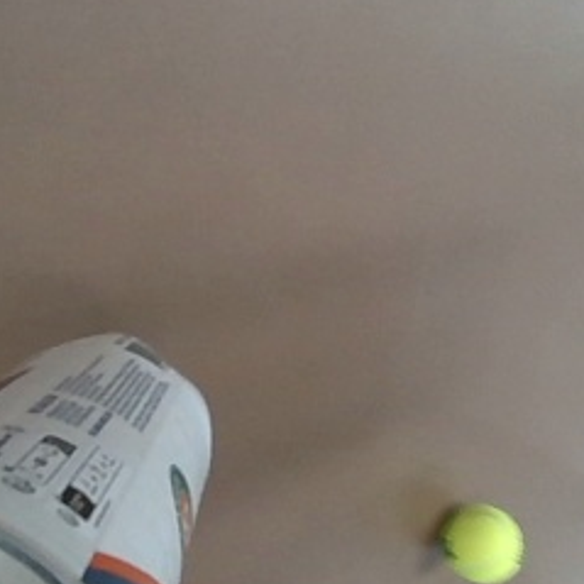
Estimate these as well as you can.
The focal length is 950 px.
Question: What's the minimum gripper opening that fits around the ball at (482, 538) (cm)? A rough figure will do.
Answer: 7

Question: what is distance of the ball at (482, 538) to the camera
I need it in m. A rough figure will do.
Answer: 0.80

